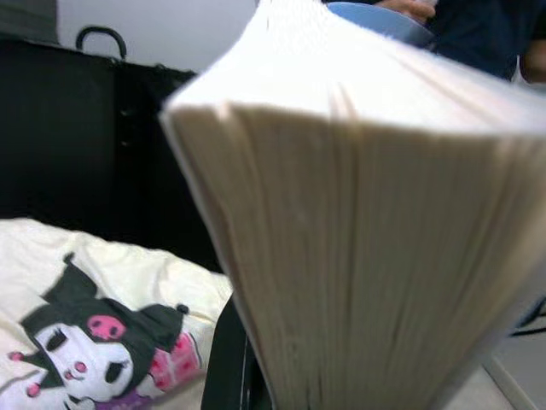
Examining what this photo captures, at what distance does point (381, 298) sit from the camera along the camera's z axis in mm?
51

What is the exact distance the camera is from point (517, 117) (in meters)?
0.062

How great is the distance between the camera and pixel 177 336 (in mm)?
425

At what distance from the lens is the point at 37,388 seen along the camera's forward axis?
0.328 m

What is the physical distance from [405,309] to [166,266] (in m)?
0.512

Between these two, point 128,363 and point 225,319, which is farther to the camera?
point 128,363

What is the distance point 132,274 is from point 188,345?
0.135 m

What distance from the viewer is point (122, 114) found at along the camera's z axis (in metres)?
0.893

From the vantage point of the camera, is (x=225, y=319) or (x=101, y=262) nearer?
(x=225, y=319)

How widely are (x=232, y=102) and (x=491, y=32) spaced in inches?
42.30

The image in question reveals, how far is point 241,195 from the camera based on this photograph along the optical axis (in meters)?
0.049

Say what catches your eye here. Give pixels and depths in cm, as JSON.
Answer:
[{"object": "page block", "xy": [375, 248], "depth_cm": 4.9}]

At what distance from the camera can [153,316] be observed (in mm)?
435

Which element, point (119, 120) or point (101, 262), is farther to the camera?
point (119, 120)

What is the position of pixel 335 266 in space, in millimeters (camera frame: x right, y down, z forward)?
(9, 9, 50)

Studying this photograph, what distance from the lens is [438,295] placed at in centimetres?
5.0

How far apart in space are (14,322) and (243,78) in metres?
0.449

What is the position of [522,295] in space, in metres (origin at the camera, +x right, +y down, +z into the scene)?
(0.037, 0.014, 0.052)
